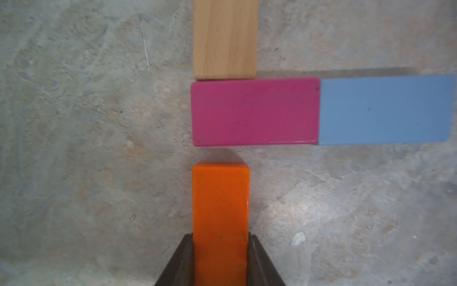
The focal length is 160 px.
### Give me the longest visible dimension of the magenta block located at (257,111). Reply in plain English.
Approximately 64 millimeters.

### How much distance separates the camera from the magenta block located at (257,111)? Reply in plain English.
Maybe 80 millimeters.

